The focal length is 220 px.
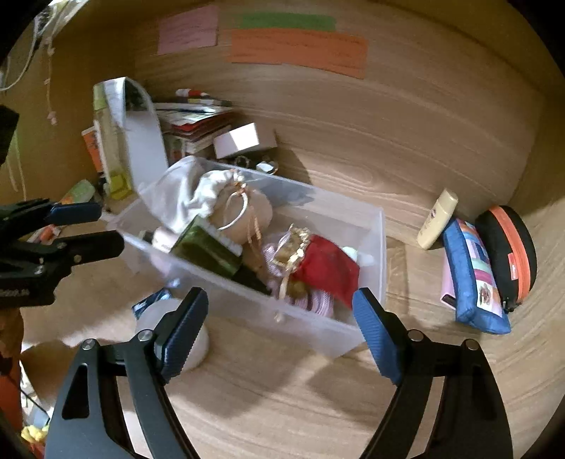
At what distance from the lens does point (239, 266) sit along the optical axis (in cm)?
17.0

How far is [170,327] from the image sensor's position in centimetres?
7.1

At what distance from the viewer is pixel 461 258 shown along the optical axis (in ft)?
0.689

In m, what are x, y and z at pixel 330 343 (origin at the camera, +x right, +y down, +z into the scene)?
(0.041, 0.088, 0.159)

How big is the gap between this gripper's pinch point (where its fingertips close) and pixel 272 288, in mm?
67

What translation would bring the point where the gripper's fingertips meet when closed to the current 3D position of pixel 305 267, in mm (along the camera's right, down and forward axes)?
(22, -8, 60)

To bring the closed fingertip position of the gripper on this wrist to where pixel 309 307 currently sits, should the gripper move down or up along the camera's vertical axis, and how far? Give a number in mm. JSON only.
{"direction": "down", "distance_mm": 30}

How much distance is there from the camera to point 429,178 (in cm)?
27.4

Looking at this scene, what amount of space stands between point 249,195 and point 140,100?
201mm

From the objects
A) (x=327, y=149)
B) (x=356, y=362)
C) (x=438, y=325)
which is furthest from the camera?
(x=327, y=149)

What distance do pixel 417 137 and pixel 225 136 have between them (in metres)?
0.279

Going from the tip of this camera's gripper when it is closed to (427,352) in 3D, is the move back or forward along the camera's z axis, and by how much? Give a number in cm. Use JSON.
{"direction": "back", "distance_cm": 7.3}

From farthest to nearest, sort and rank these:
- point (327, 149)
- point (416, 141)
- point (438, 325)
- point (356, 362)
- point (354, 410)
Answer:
1. point (327, 149)
2. point (416, 141)
3. point (438, 325)
4. point (356, 362)
5. point (354, 410)

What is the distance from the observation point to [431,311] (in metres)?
0.216

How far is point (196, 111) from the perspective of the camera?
256 millimetres

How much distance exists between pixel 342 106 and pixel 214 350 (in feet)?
1.107

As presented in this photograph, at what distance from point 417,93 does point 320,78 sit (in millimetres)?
141

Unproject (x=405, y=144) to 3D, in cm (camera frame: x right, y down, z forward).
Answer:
(18.4, -13.2, 26.2)

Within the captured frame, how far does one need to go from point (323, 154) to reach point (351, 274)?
7.95 inches

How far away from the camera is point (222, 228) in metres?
0.196

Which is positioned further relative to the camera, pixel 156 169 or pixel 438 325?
pixel 156 169

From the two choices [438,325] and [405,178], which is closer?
[438,325]

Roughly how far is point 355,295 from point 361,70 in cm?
28.6

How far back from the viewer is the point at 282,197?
0.884 feet

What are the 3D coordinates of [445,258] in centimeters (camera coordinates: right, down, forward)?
(26.3, 3.8, 27.3)

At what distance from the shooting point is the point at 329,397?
149mm

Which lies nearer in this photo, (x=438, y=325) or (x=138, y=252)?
(x=138, y=252)
